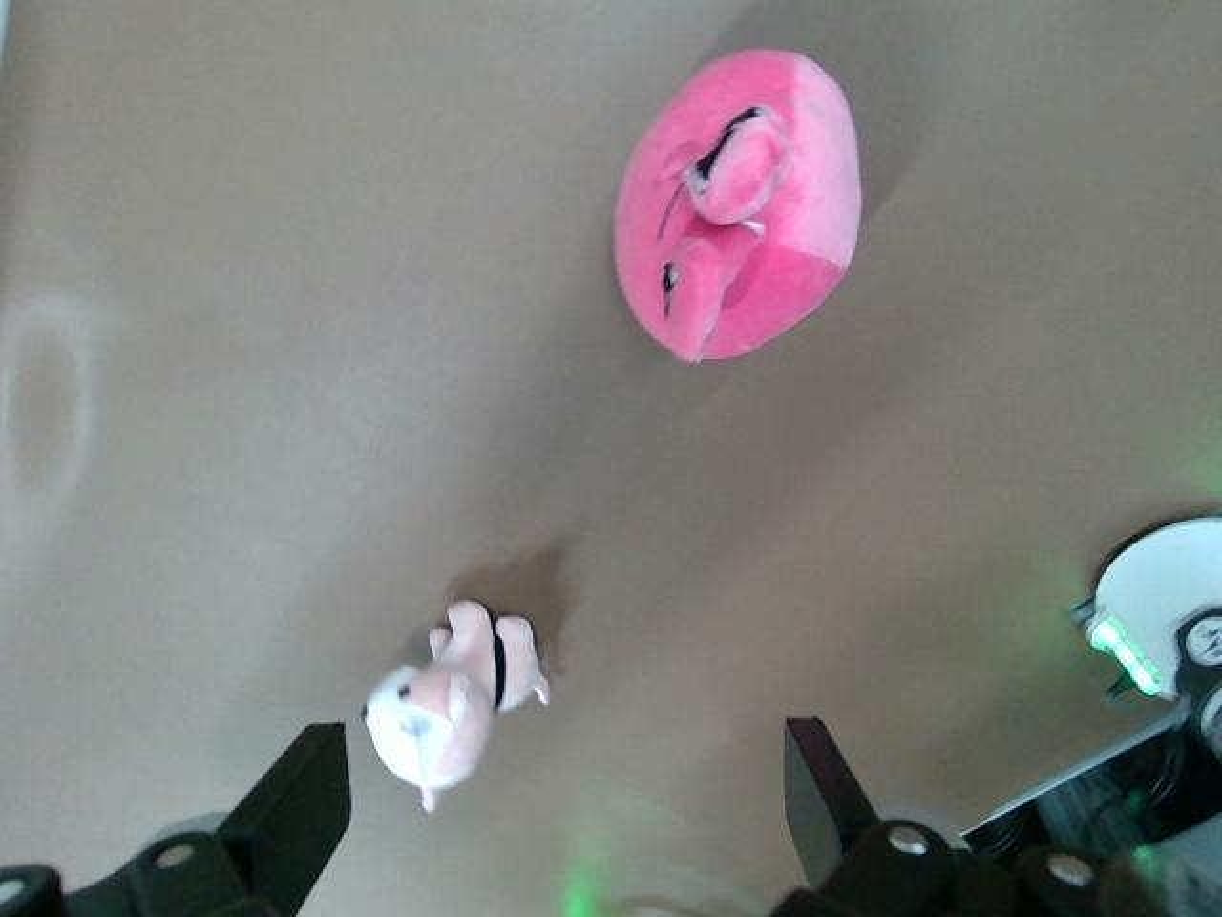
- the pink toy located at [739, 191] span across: 14.7 cm.
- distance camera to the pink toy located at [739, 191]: 35.3 cm.
